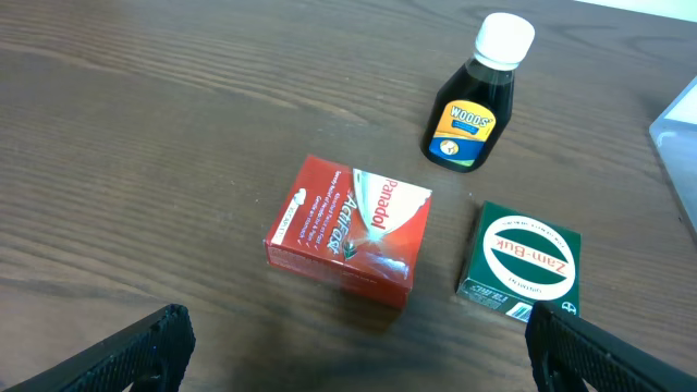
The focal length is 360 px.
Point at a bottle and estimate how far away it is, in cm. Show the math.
Pixel: (473, 107)
Edge pixels: (448, 80), (512, 102)
Apparent size = √((512 − 448)² + (102 − 80)²) = 68 px
Physical size ≈ 4.4 cm
Depth = focal length × physical size ÷ apparent size = 360 × 4.4 ÷ 68 = 23.3 cm
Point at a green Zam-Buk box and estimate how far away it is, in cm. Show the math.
Pixel: (521, 271)
Edge pixels: (470, 248), (578, 287)
Apparent size = √((578 − 470)² + (287 − 248)²) = 115 px
Physical size ≈ 6.4 cm
Depth = focal length × physical size ÷ apparent size = 360 × 6.4 ÷ 115 = 20.0 cm
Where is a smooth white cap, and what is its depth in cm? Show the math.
Pixel: (506, 32)
Edge pixels: (479, 31), (526, 51)
Apparent size = √((526 − 479)² + (51 − 31)²) = 51 px
Physical size ≈ 3.0 cm
Depth = focal length × physical size ÷ apparent size = 360 × 3.0 ÷ 51 = 21.2 cm
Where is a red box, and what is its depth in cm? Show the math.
Pixel: (344, 235)
Edge pixels: (284, 205), (417, 250)
Apparent size = √((417 − 284)² + (250 − 205)²) = 140 px
Physical size ≈ 8.3 cm
Depth = focal length × physical size ÷ apparent size = 360 × 8.3 ÷ 140 = 21.3 cm
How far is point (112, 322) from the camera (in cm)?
19.4
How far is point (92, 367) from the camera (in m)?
0.061
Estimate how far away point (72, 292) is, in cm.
20.2
